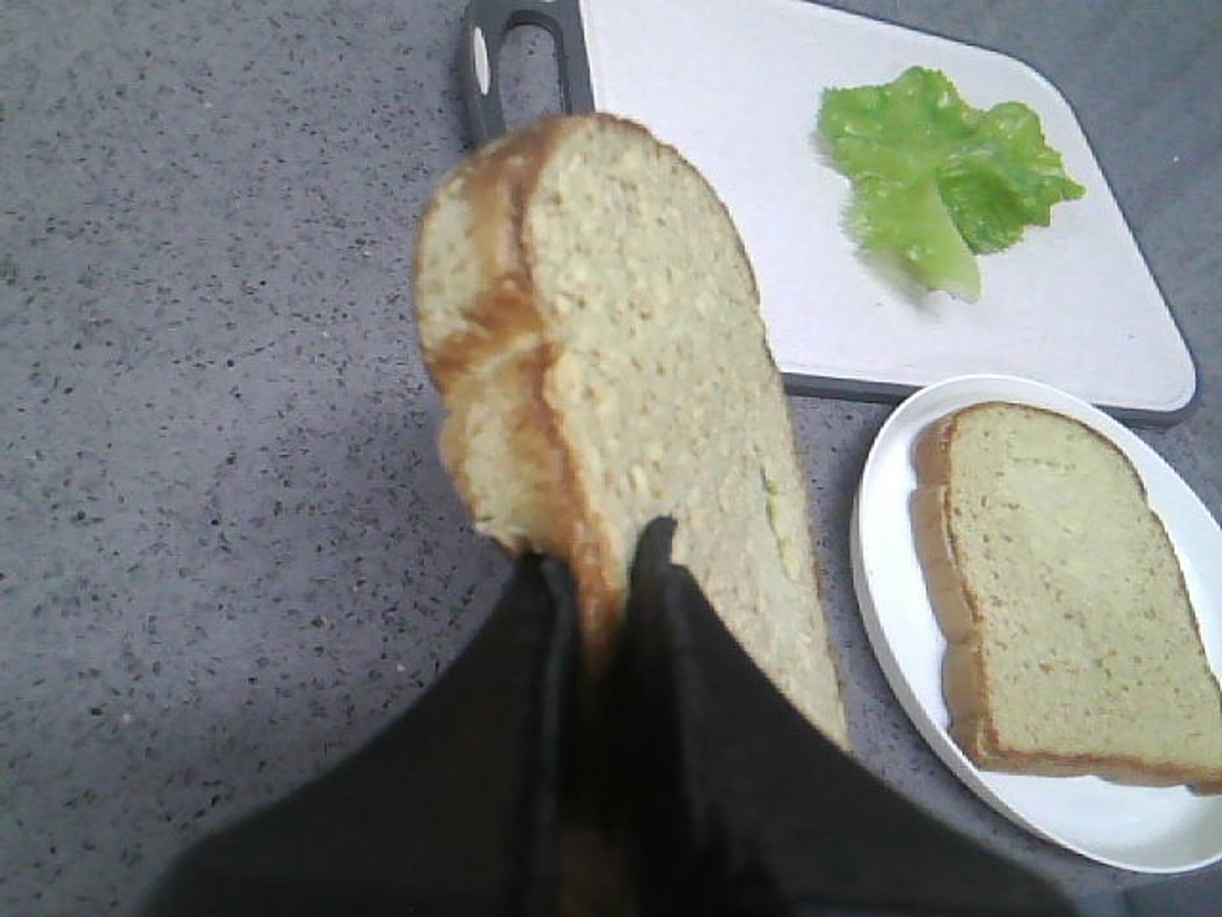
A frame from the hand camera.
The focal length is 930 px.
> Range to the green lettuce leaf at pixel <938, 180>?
43.9 cm.
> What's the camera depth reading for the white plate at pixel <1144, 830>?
31.8 cm.
